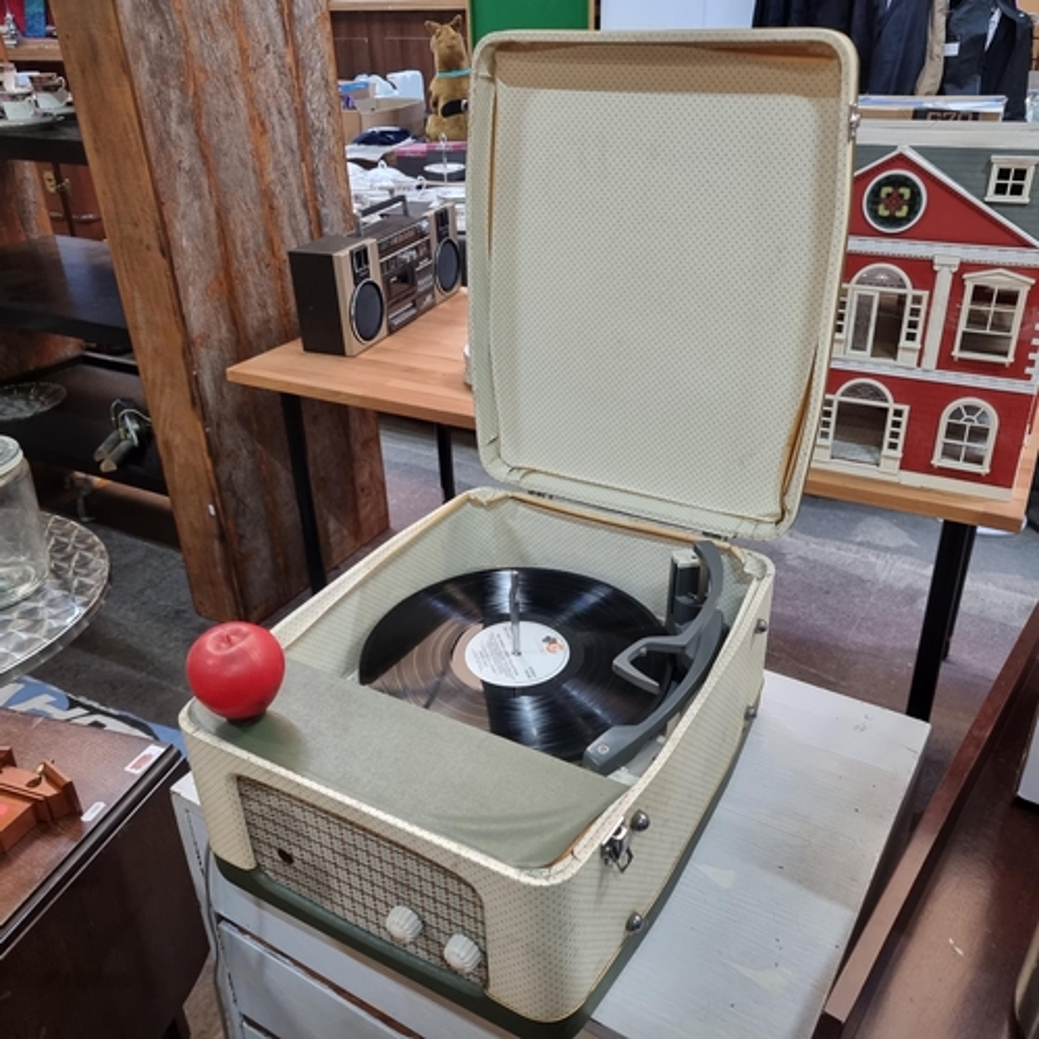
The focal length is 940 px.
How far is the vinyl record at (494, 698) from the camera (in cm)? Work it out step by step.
Edge pixels: (399, 602), (662, 700)
Real span ≈ 25.9 cm
Span in the image = √((662 − 399)² + (700 − 602)²) = 281 px
Depth = focal length × real span / span in the image = 940 × 25.9 / 281 = 86.6 cm
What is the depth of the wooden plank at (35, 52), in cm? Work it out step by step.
Edge pixels: (0, 54), (61, 55)
Real span ≈ 29.1 cm
Span in the image = √((61 − 0)² + (55 − 54)²) = 61 px
Depth = focal length × real span / span in the image = 940 × 29.1 / 61 = 448.4 cm
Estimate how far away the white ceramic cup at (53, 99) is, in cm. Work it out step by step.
Edge pixels: (33, 99), (69, 99)
Real span ≈ 7.3 cm
Span in the image = 69 − 33 = 36 px
Depth = focal length × real span / span in the image = 940 × 7.3 / 36 = 190.6 cm
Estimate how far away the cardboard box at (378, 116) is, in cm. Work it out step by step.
Edge pixels: (342, 122), (424, 114)
Real span ≈ 33.6 cm
Span in the image = √((424 − 342)² + (122 − 114)²) = 82 px
Depth = focal length × real span / span in the image = 940 × 33.6 / 82 = 385.2 cm
